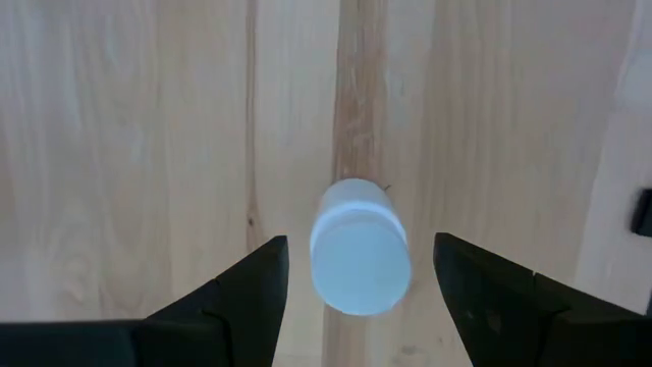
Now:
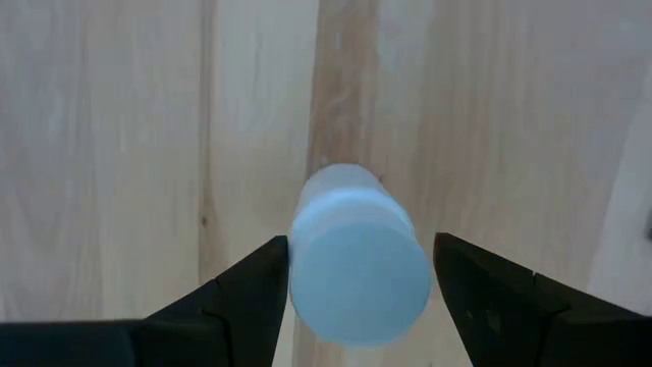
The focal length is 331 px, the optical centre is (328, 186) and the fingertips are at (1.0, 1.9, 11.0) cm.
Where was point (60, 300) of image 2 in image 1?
[140, 287]
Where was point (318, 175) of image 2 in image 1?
[334, 188]
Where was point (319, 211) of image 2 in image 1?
[329, 220]
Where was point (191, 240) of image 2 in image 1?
[240, 238]
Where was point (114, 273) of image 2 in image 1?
[181, 266]
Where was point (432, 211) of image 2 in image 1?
[436, 211]
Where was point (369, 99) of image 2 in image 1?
[380, 120]
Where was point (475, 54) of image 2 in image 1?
[466, 81]
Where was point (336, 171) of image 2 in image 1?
[347, 186]
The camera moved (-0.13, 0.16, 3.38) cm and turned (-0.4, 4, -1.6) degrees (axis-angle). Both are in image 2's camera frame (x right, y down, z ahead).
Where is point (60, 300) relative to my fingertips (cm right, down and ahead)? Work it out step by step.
In image 1: (140, 287)
Lens distortion: small
With the camera's turn undone = (140, 287) rotated by (0.4, -4, 1.6) degrees = (106, 283)
Disparity in x = 106 - 60 = 46 px
Pixels from centre = 106 - 328 = -222 px
Depth = (focal length × move right - pixels from centre × move ahead) / disparity = (331 × (-0.13) - (-222) × 3.38) / 46 = (-43.03 - (-750.36)) / 46 = 707.33 / 46 = 15.4 cm
Right of the camera ≈ -12.7 cm
Down from the camera ≈ 5.3 cm
Offset = (right, down, depth) - fingertips = (-12.7, 5.3, 15.4) - (1.0, 1.9, 11.0) = (-13.7, 3.4, 4.4) cm
Between the fingers? no
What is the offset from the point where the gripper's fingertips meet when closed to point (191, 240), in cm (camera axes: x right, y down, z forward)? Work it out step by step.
In image 1: (240, 238)
Lens distortion: small
With the camera's turn undone = (240, 238) rotated by (0.4, -4, 1.6) degrees = (213, 234)
Disparity in x = 213 - 191 = 22 px
Pixels from centre = 213 - 328 = -115 px
Depth = (focal length × move right - pixels from centre × move ahead) / disparity = (331 × (-0.13) - (-115) × 3.38) / 22 = (-43.03 - (-388.7)) / 22 = 345.67 / 22 = 15.7 cm
Right of the camera = (x - centre x) × depth / focal length = (191 - 328) × 15.7 / 331 = -6.5 cm
Down from the camera = (y - centre y) × depth / focal length = (240 - 186) × 15.7 / 331 = 2.6 cm
Offset = (right, down, depth) - fingertips = (-6.5, 2.6, 15.7) - (1.0, 1.9, 11.0) = (-7.5, 0.7, 4.7) cm
Between the fingers? no
